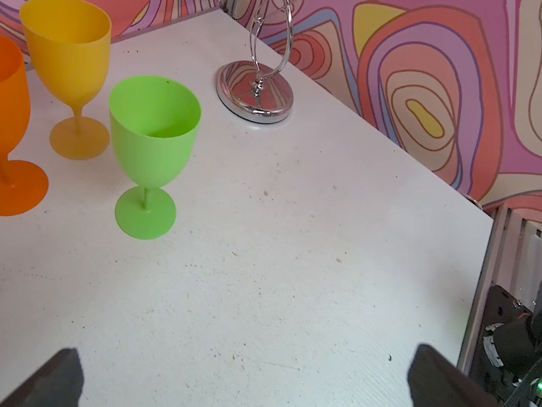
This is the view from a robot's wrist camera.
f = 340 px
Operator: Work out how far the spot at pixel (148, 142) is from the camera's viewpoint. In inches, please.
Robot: 10.9 inches
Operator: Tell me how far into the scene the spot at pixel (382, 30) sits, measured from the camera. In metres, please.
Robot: 0.656 metres
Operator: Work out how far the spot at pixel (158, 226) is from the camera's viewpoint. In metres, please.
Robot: 0.417 metres
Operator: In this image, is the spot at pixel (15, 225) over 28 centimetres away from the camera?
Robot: yes
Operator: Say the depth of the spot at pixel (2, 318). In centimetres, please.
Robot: 31.0 centimetres
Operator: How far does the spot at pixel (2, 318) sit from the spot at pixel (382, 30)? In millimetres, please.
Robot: 721 millimetres
